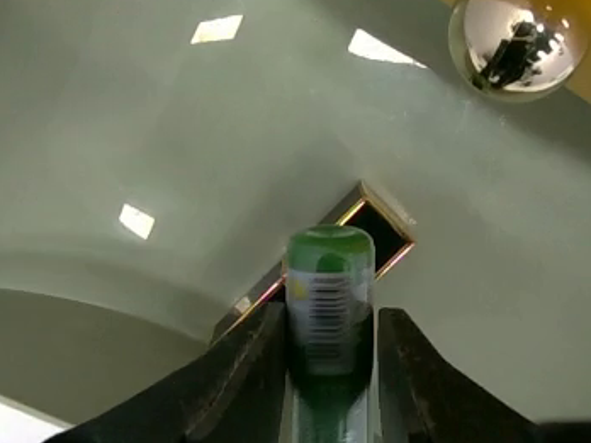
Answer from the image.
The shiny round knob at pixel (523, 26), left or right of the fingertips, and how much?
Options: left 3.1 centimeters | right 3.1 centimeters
right 3.1 centimeters

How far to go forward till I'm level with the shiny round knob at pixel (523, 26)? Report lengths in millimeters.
9 millimeters.

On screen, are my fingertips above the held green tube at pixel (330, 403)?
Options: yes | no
yes

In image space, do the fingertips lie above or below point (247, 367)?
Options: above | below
above

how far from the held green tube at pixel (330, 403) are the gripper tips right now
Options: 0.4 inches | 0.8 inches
0.8 inches

